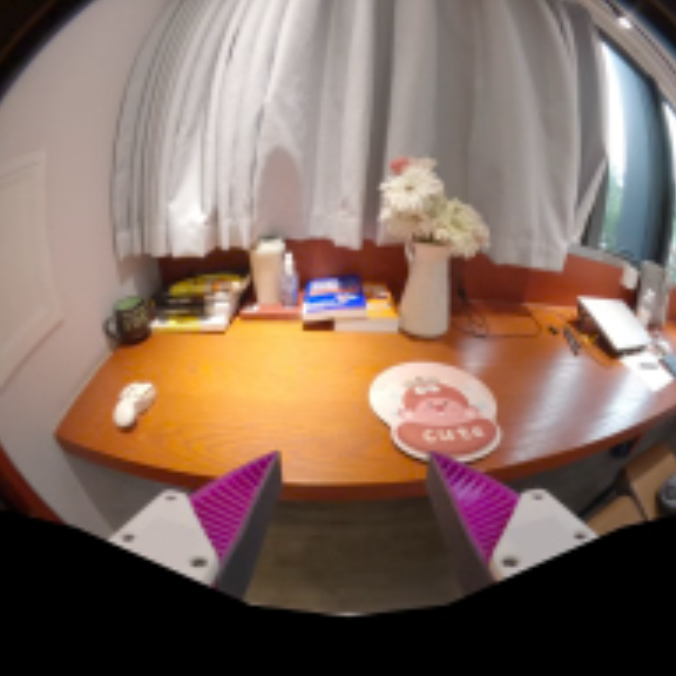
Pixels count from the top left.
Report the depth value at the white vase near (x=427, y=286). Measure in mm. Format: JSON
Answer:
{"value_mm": 650}
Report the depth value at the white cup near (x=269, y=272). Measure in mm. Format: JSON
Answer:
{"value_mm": 723}
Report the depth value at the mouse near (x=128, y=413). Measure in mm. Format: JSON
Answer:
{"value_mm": 414}
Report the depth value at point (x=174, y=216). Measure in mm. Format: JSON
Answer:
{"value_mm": 558}
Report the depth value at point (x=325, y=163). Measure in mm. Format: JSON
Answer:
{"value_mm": 688}
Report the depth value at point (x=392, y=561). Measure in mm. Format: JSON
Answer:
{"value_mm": 867}
